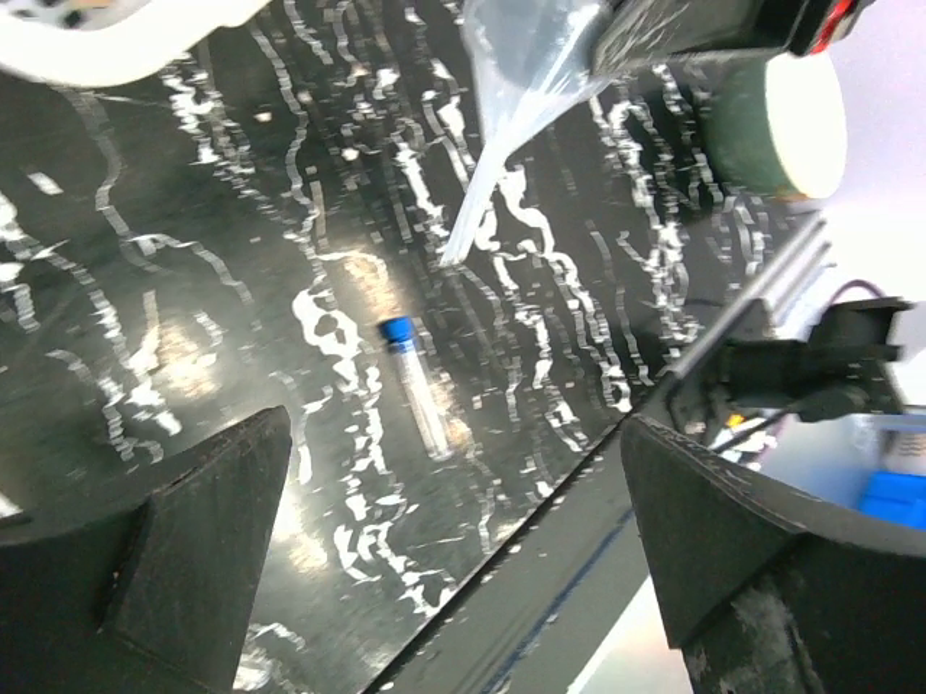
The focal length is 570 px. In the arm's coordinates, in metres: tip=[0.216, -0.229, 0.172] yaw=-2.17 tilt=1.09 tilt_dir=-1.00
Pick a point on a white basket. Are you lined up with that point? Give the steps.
White basket: at (62, 42)
Going straight down, the gripper lands at: (261, 410)
Error right in the image: about -0.090 m
Error up in the image: about 0.100 m
Image right, in the arm's axes = (cos(yaw), sin(yaw)) = (cos(-2.17), sin(-2.17)) = (-0.564, -0.826)
Image up, in the arm's axes = (-sin(yaw), cos(yaw)) = (0.826, -0.564)
Move = error right * image right + error up * image up = -0.090 * (-0.564, -0.826) + 0.100 * (0.826, -0.564) = (0.133, 0.018) m
Target = tip + move = (0.216, -0.229) + (0.133, 0.018) = (0.349, -0.211) m
Length of the move = sqrt(0.133^2 + 0.018^2) = 0.134 m
Lined up (within 0.02 m)? 0.134 >= 0.02, so no
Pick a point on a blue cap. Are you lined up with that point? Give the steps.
Blue cap: at (397, 331)
Going straight down, the gripper lands at: (261, 410)
Error right in the image: about 0.071 m
Error up in the image: about 0.045 m
Image right, in the arm's axes = (cos(yaw), sin(yaw)) = (cos(-2.17), sin(-2.17)) = (-0.564, -0.826)
Image up, in the arm's axes = (-sin(yaw), cos(yaw)) = (0.826, -0.564)
Move = error right * image right + error up * image up = 0.071 * (-0.564, -0.826) + 0.045 * (0.826, -0.564) = (-0.003, -0.084) m
Target = tip + move = (0.216, -0.229) + (-0.003, -0.084) = (0.213, -0.313) m
Length of the move = sqrt((-0.003)^2 + (-0.084)^2) = 0.084 m
Lined up (within 0.02 m)? 0.084 >= 0.02, so no
